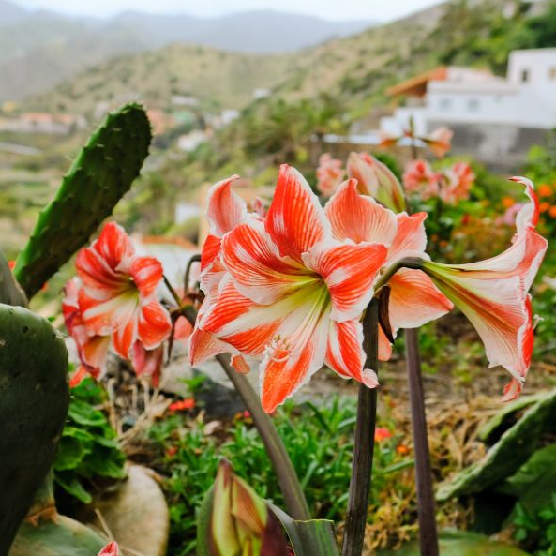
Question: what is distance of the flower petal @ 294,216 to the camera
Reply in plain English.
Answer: I'd say 571 millimeters.

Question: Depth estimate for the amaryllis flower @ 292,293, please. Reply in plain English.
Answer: 605 millimeters, roughly.

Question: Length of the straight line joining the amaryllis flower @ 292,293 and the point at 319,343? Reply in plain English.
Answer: It comes to 43 millimeters.

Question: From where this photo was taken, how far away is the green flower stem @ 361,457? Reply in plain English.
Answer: The depth is 633 millimeters.

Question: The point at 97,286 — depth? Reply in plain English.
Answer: It's 875 millimeters away.

